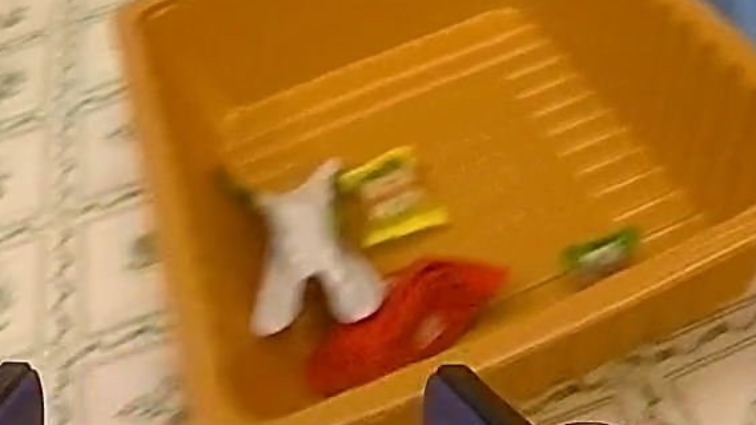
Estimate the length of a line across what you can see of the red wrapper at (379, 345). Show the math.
True size: about 7.5 cm
Edge pixels: (317, 395), (484, 262)
Size in pixels = sqrt((484 - 317)^2 + (395 - 262)^2) = 213 px
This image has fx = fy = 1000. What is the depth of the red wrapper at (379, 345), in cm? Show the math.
Depth = focal length * true size / size in pixels = 1000 * 7.5 / 213 = 35.2 cm
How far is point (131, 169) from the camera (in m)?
0.485
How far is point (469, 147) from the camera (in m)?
0.424
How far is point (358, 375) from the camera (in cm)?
32.6
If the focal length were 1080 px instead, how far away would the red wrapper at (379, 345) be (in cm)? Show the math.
Depth = focal length * true size / size in pixels = 1080 * 7.5 / 213 = 38.0 cm
